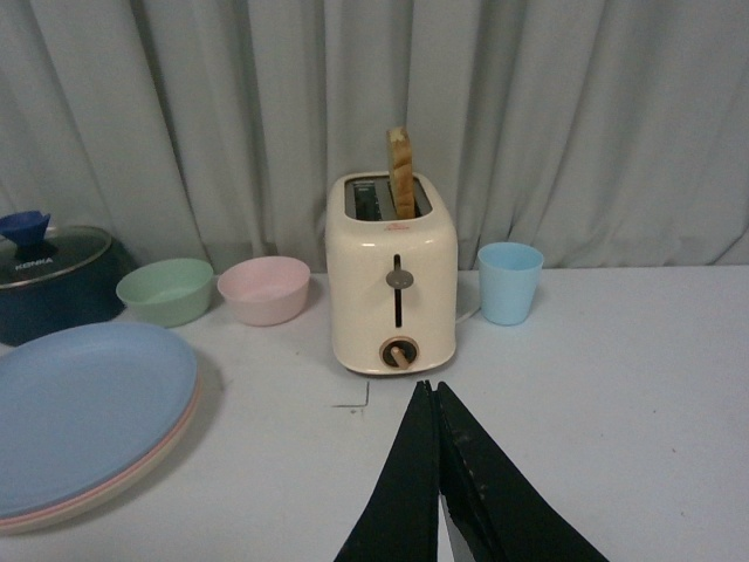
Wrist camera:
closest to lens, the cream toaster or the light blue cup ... The cream toaster
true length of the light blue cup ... 10.5 cm
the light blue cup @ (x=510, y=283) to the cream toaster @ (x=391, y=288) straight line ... 17.7 cm
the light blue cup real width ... 6.7 cm
